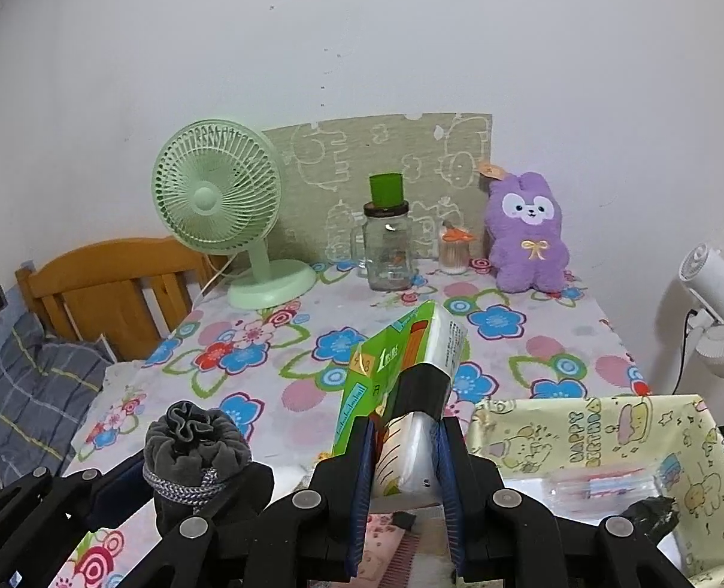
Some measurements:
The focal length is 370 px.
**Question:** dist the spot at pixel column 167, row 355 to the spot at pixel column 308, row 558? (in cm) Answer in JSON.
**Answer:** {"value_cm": 55.3}

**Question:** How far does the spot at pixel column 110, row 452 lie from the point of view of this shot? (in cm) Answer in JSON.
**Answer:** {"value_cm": 34.7}

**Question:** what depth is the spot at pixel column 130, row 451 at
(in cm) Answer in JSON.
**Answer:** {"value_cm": 35.0}

